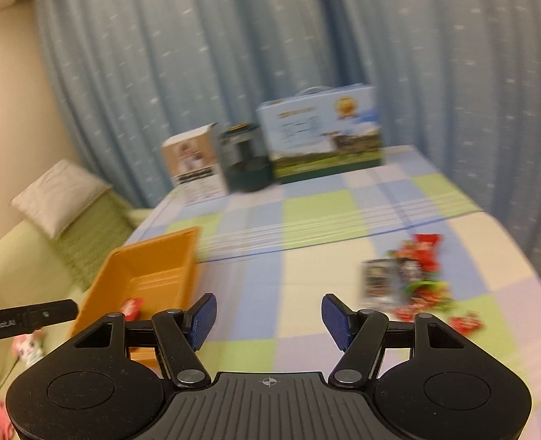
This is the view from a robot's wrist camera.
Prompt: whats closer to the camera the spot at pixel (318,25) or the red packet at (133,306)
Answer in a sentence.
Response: The spot at pixel (318,25) and the red packet at (133,306) differ in depth, and the closer of them is the red packet at (133,306).

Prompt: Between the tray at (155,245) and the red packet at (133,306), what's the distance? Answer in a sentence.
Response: The distance of the tray at (155,245) from the red packet at (133,306) is about 134 mm.

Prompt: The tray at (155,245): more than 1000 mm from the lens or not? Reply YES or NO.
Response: NO

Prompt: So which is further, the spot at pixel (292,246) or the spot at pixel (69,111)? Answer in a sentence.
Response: Of the spot at pixel (292,246) and the spot at pixel (69,111), the one farther from the camera is the spot at pixel (69,111).

